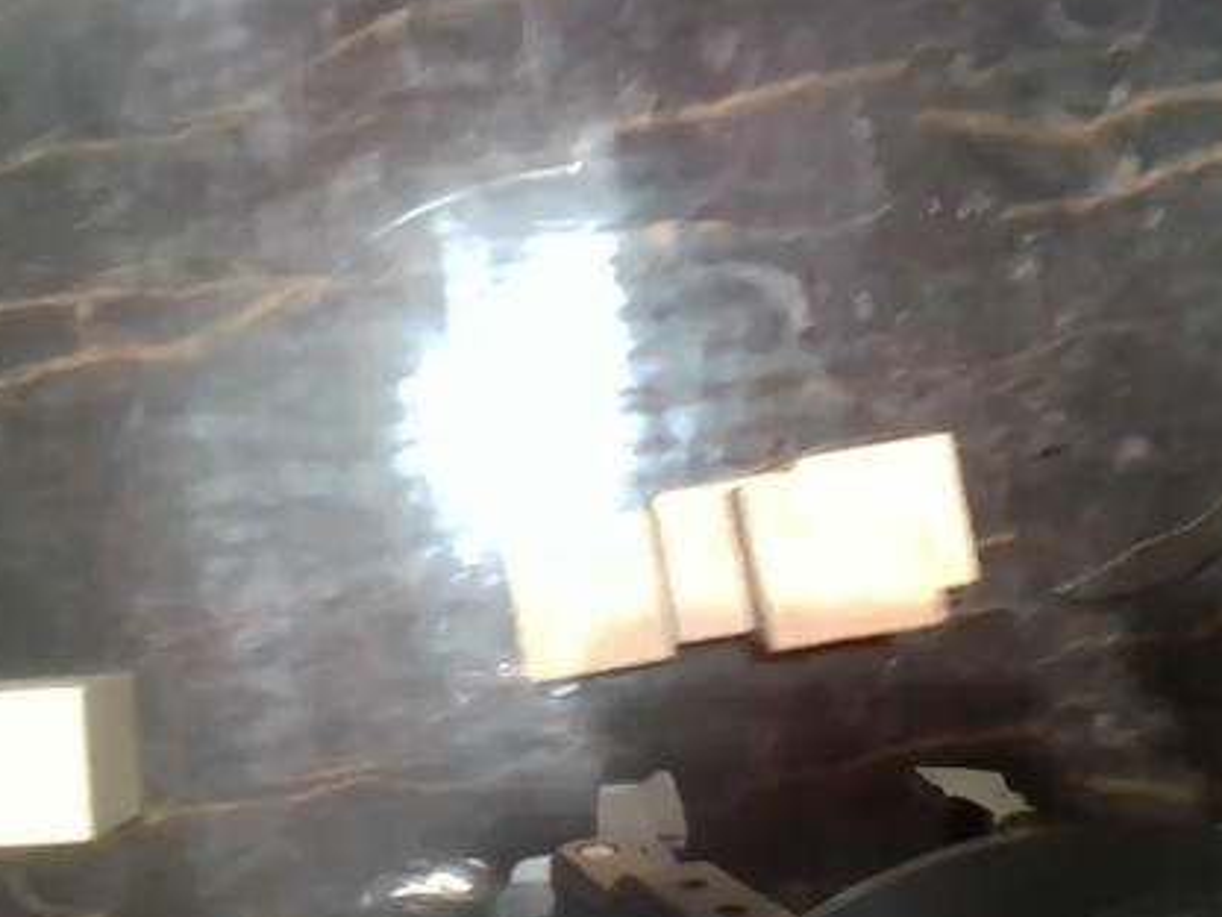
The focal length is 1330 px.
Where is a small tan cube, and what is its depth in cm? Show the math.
Pixel: (36, 783)
Edge pixels: (29, 679), (40, 843)
Apparent size = √((40 - 29)² + (843 - 679)²) = 164 px
Physical size ≈ 3.1 cm
Depth = focal length × physical size / apparent size = 1330 × 3.1 / 164 = 25.1 cm
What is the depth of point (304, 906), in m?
0.280
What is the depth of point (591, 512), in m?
0.282
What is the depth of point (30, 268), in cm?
28.7
